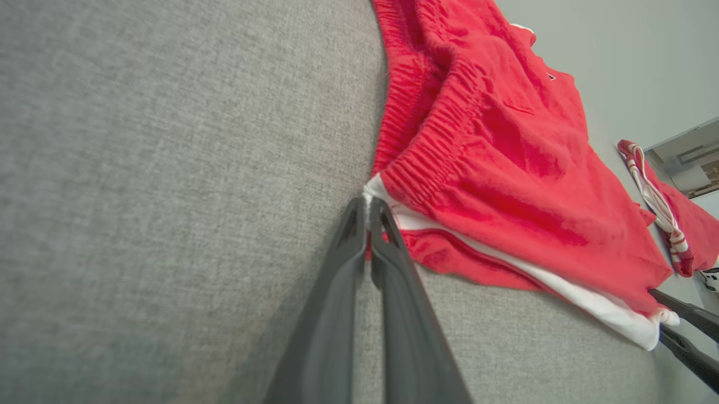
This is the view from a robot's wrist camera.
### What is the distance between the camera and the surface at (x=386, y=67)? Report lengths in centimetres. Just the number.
13.2

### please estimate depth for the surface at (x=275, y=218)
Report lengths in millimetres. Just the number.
81

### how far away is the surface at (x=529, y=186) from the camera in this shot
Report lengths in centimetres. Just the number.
12.8

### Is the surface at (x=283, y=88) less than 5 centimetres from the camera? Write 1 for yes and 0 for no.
0

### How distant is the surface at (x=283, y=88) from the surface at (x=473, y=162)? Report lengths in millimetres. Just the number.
78

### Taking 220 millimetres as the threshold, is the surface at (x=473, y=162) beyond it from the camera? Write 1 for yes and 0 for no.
0

